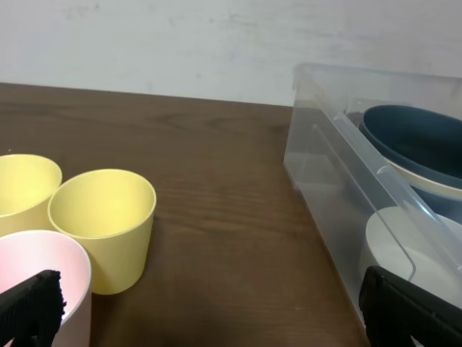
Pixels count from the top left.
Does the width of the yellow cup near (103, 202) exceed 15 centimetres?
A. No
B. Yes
A
